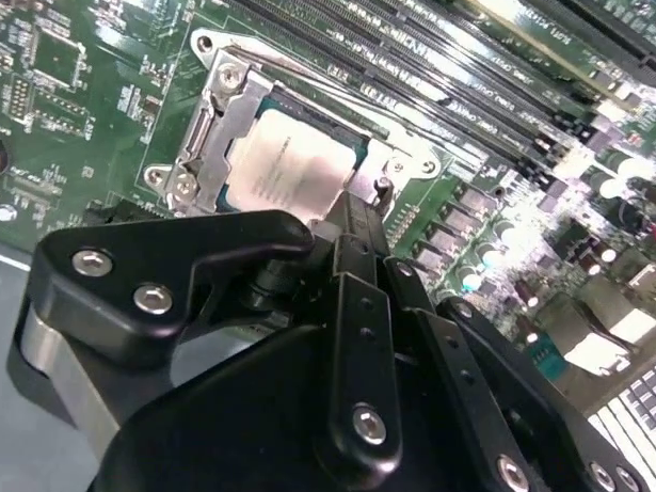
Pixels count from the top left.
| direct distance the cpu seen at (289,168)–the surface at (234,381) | 10.4 cm. |
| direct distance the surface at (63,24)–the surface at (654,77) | 20.4 cm. |
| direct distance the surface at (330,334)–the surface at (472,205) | 10.8 cm. |
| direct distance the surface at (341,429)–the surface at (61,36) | 16.1 cm. |
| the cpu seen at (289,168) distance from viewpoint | 16.0 cm. |
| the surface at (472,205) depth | 17.0 cm. |
